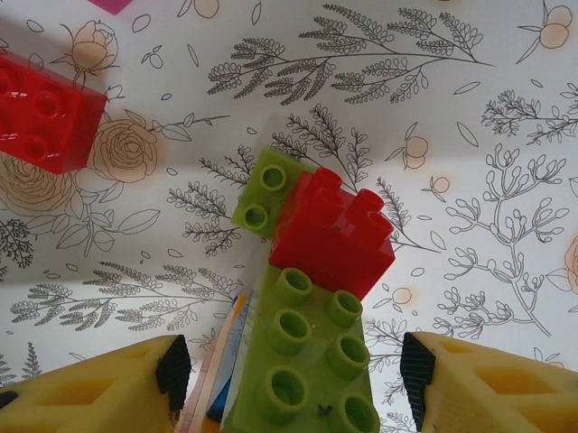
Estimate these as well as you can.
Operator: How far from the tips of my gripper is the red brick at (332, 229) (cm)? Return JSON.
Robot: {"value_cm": 3.4}
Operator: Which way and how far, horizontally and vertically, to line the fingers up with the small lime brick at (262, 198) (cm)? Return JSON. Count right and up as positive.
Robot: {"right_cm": -1.2, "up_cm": 2.2}
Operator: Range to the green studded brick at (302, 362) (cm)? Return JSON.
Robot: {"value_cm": 8.1}
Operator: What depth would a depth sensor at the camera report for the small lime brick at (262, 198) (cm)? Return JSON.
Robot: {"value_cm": 13.1}
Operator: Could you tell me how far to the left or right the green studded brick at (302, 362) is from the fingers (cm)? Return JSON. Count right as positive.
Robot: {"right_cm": 0.1}
